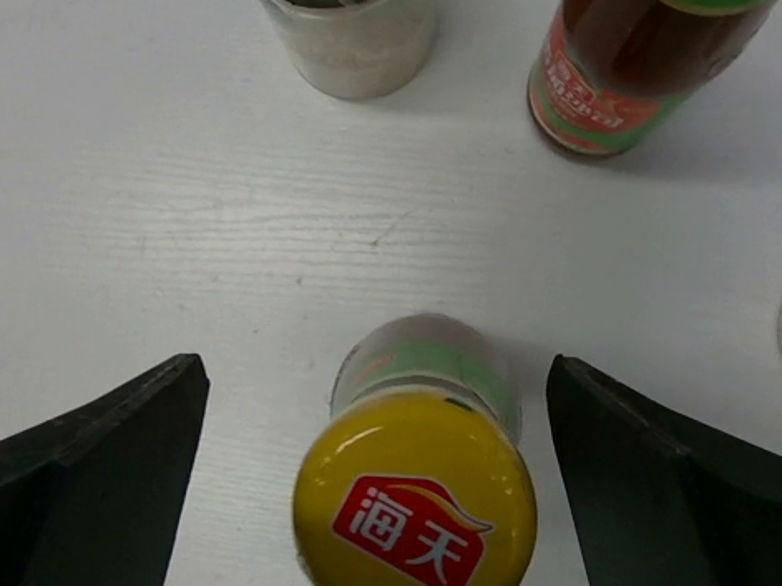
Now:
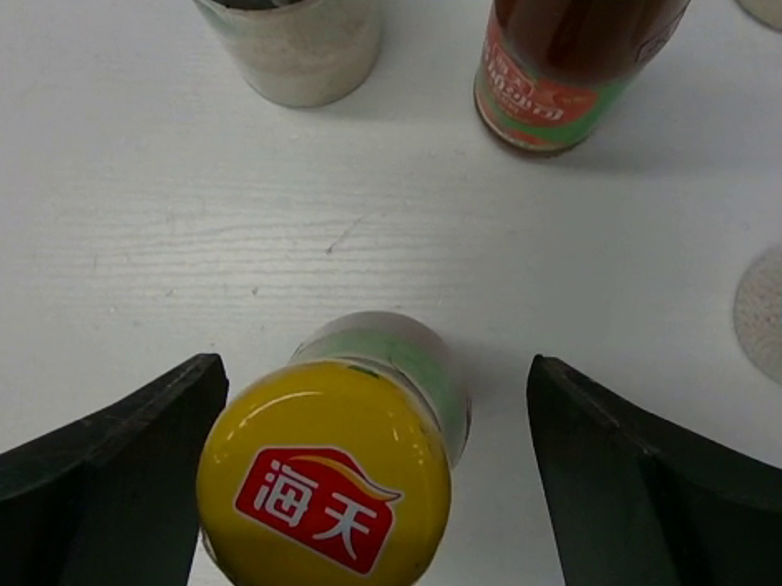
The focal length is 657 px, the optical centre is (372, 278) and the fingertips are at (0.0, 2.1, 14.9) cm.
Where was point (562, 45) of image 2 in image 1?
[628, 56]
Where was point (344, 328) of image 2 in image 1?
[403, 336]
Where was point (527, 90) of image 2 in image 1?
[587, 97]
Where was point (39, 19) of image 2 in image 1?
[94, 0]
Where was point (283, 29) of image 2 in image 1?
[345, 26]
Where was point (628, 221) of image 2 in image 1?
[675, 228]
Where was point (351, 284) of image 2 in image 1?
[394, 278]
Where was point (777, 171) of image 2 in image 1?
out of view
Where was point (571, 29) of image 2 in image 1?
[641, 42]
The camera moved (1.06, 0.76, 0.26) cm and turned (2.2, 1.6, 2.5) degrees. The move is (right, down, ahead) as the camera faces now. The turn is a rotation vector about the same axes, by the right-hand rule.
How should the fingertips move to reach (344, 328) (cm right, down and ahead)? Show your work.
Match in image 1: (403, 336)
Lens distortion: small
With the camera's turn undone = (403, 336) rotated by (-2.2, -1.6, -2.5) degrees = (388, 360)
Parallax in x = 388 - 344 = 44 px
Pixels from centre = 388 - 372 = 16 px
Depth = (focal length * move right - pixels from centre * move ahead) / parallax = (657 * 1.06 - 16 * 0.26) / 44 = (696.42 - 4.16) / 44 = 692.26 / 44 = 15.7 cm
Right of the camera = (x - centre x) * depth / focal length = (344 - 372) * 15.7 / 657 = -0.7 cm
Down from the camera = (y - centre y) * depth / focal length = (328 - 278) * 15.7 / 657 = 1.2 cm
Offset = (right, down, depth) - fingertips = (-0.7, 1.2, 15.7) - (0.0, 2.1, 14.9) = (-0.7, -0.9, 0.8) cm
Between the fingers? maybe
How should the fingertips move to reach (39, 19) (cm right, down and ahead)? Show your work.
Match in image 1: (94, 0)
Lens distortion: small
With the camera's turn undone = (94, 0) rotated by (-2.2, -1.6, -2.5) degrees = (65, 39)
Parallax in x = 65 - 39 = 26 px
Pixels from centre = 65 - 372 = -307 px
Depth = (focal length * move right - pixels from centre * move ahead) / parallax = (657 * 1.06 - (-307) * 0.26) / 26 = (696.42 - (-79.82)) / 26 = 776.24 / 26 = 29.9 cm
Right of the camera ≈ -15.5 cm
Down from the camera ≈ -11.9 cm
Offset = (right, down, depth) - fingertips = (-15.5, -11.9, 29.9) - (0.0, 2.1, 14.9) = (-15.5, -14.0, 15.0) cm
Between the fingers? no
